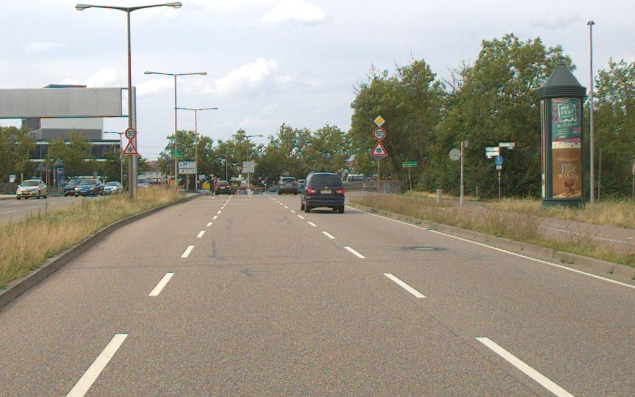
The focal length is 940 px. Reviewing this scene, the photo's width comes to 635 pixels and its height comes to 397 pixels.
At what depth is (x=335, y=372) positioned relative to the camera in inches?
294

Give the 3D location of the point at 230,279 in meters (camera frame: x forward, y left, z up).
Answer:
(14.08, 1.30, -1.16)

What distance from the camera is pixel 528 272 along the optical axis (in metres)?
15.7

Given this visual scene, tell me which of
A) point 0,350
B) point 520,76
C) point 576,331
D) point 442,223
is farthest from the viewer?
point 520,76

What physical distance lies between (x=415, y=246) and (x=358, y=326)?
11516mm

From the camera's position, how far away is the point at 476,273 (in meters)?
15.4

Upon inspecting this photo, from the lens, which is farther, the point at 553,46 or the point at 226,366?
the point at 553,46

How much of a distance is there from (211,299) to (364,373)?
4699 mm

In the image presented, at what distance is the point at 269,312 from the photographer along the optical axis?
425 inches

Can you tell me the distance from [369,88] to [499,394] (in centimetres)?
6783

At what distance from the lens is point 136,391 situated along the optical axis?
662cm

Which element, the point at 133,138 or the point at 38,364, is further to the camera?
the point at 133,138

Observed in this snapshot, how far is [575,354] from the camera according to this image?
8531mm

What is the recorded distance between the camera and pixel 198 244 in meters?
21.3

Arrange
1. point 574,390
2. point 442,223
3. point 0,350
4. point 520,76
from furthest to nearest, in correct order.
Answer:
point 520,76, point 442,223, point 0,350, point 574,390

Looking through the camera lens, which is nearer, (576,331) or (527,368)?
(527,368)

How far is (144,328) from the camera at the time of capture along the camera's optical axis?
9411mm

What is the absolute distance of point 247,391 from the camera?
22.5 ft

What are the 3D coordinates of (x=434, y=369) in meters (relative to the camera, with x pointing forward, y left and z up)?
(7.70, -0.94, -1.31)

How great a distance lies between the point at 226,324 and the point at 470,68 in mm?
59528

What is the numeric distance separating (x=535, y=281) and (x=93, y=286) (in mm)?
6494

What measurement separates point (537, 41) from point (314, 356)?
62.2 m

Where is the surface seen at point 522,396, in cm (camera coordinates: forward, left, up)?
(685, -145, -134)
